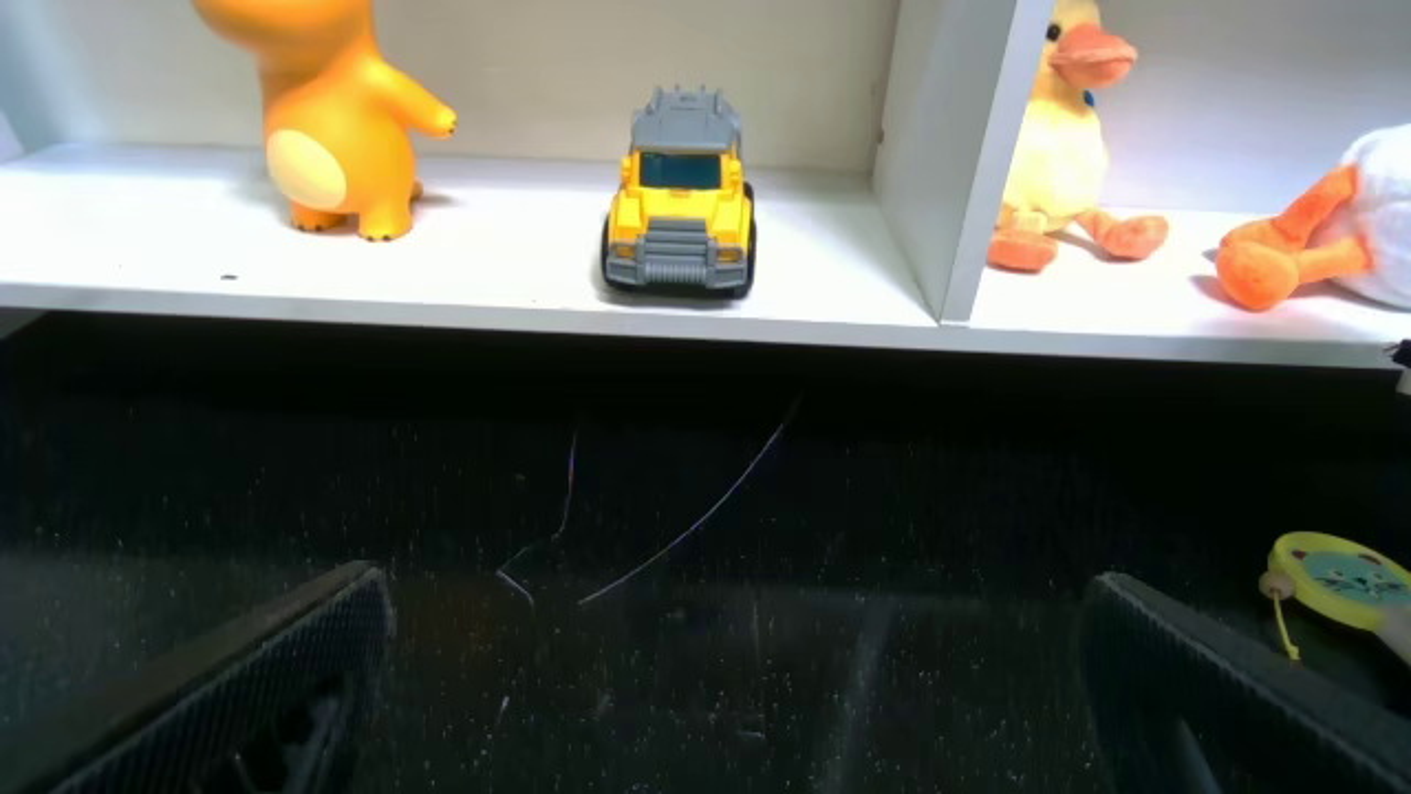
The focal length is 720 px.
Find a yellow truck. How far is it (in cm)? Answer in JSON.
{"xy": [677, 230], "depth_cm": 27.1}
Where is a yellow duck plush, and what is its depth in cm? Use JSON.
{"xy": [1061, 153], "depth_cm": 33.9}
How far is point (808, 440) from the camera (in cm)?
37.9
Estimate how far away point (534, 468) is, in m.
0.354
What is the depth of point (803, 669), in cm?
26.3
